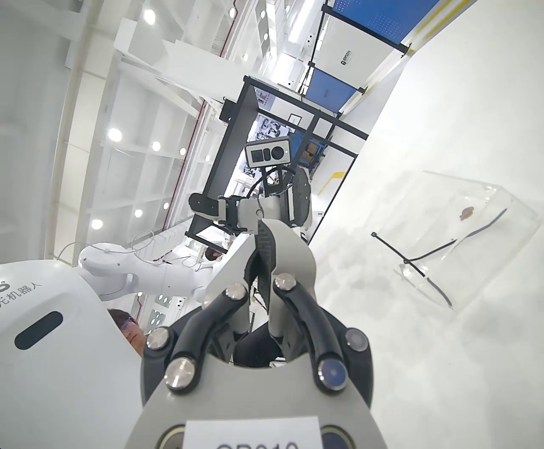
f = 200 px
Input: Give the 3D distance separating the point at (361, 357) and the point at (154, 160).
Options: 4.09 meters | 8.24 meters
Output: 4.09 meters
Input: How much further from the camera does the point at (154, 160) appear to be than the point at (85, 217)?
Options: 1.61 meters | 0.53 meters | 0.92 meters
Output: 0.92 meters
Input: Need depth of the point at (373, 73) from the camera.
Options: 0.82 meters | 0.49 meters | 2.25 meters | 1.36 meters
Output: 2.25 meters
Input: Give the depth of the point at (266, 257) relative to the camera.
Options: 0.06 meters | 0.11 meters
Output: 0.11 meters
